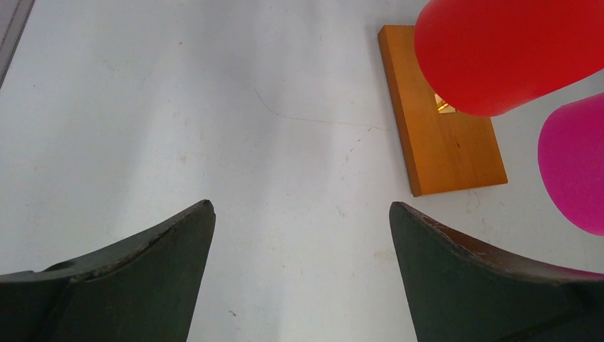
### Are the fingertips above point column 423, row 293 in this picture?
Yes.

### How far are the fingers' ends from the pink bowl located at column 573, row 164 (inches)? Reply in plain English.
Right now, the pink bowl located at column 573, row 164 is 6.0 in from the gripper tips.

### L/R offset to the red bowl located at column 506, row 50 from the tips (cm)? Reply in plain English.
Compared with the fingertips, the red bowl located at column 506, row 50 sits off to the side by 9.2 cm right.

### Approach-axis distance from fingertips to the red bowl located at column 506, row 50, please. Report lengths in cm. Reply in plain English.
Ignoring sideways offset, the red bowl located at column 506, row 50 is ahead of the fingertips along the gripper's pointing direction by 4.5 cm.

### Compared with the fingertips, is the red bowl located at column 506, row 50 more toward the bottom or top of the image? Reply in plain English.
The red bowl located at column 506, row 50 is closer to the top edge than the fingertips.

